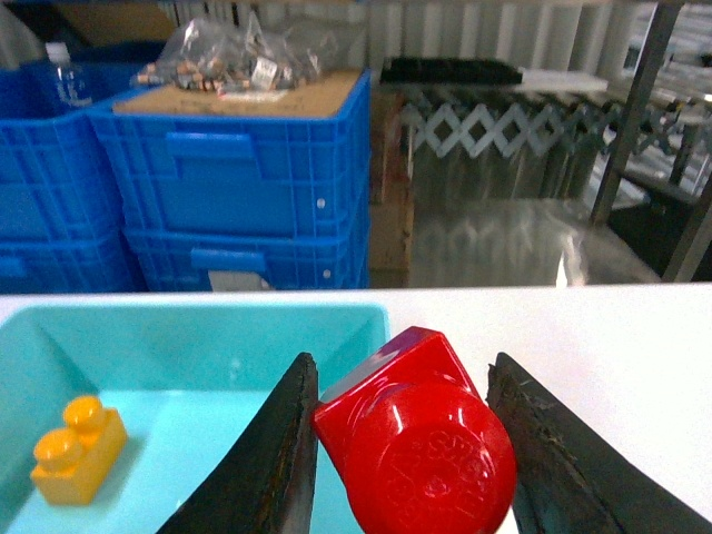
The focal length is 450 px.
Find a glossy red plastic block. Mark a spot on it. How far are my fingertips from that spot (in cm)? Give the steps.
Where the fingertips would meet: at (402, 379), depth ≈ 10.1 cm
Glossy red plastic block: at (421, 455), depth ≈ 6.9 cm
Ahead = object depth - fingertip depth = 6.9 - 10.1 = -3.2 cm
Right of the fingertips ≈ 0.0 cm
Down from the fingertips ≈ 0.5 cm
Distance = √(ahead² + right² + down²) = √((-3.2)² + 0.0² + 0.5²) = 3.2 cm
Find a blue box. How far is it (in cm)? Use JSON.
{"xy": [260, 177], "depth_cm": 55.5}
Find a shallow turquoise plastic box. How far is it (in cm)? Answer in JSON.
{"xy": [181, 397], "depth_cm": 42.3}
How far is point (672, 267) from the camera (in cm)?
102.3
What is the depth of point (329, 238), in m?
0.597
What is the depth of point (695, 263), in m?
0.992
